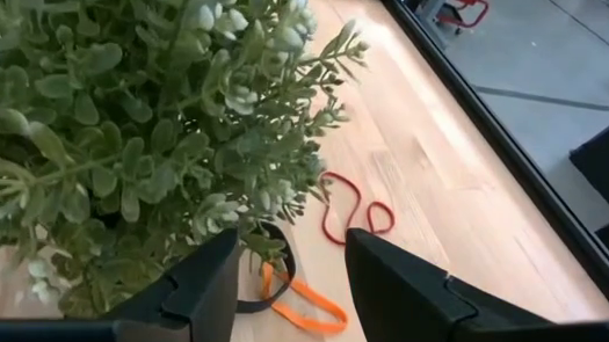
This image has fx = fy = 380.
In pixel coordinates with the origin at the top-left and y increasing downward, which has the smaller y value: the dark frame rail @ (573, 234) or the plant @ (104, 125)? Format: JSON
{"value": "the plant"}

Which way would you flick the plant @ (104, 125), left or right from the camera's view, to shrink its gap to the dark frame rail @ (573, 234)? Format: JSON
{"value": "right"}

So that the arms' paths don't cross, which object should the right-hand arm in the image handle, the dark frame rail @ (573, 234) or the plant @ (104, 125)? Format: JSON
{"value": "the dark frame rail"}

